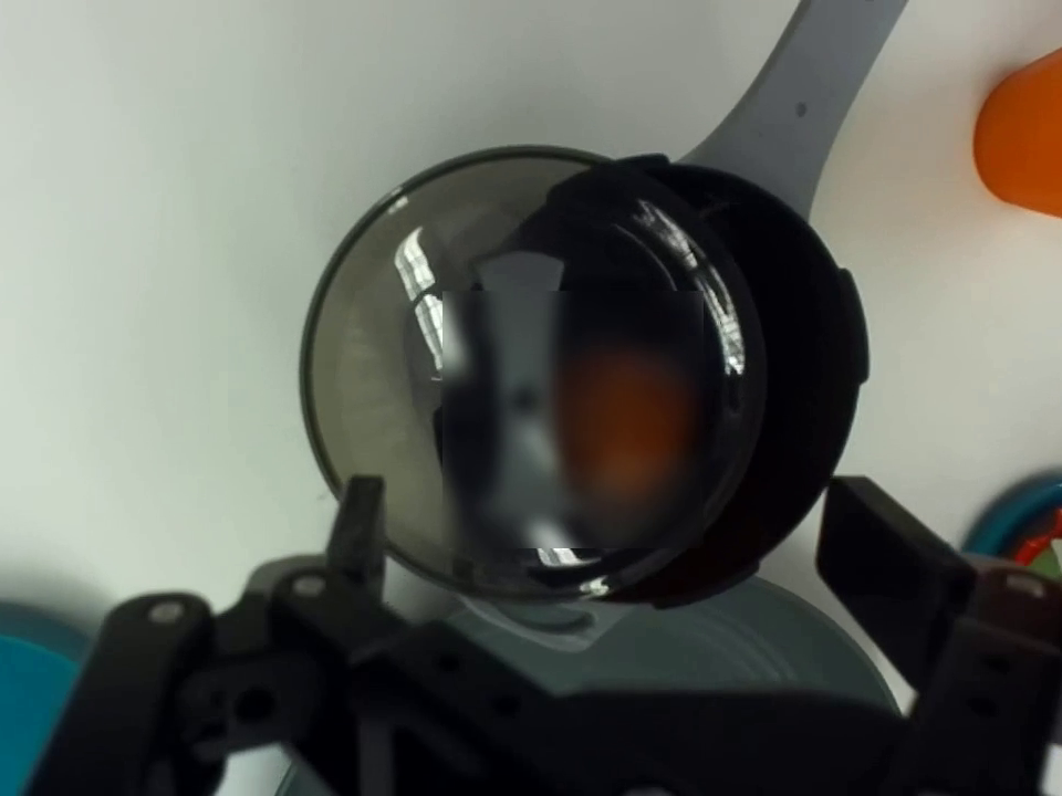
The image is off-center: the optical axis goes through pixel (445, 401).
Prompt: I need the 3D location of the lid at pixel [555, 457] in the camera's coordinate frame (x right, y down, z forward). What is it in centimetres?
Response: (2.6, 1.3, 18.8)

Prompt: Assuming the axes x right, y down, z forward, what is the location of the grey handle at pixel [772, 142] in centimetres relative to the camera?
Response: (8.4, -6.6, 20.7)

